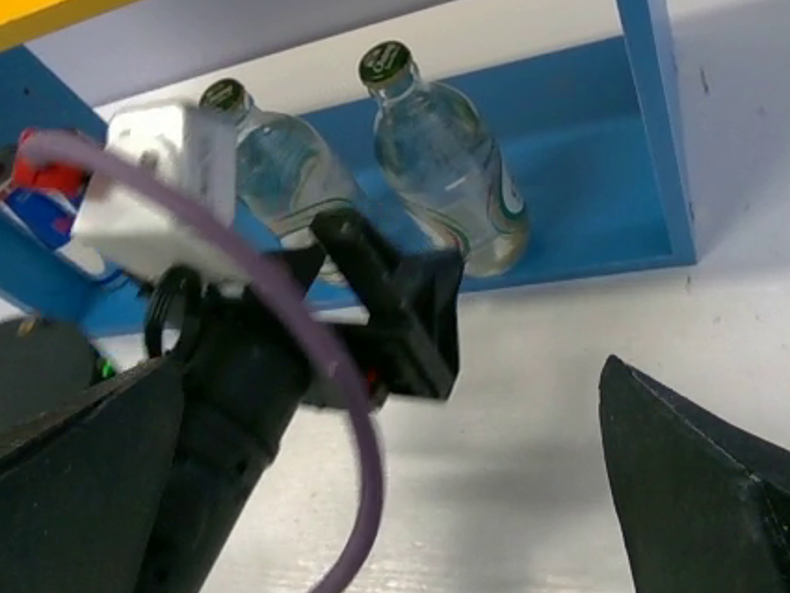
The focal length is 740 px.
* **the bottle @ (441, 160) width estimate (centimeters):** 5.9
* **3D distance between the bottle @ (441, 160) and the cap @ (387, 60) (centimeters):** 6.1
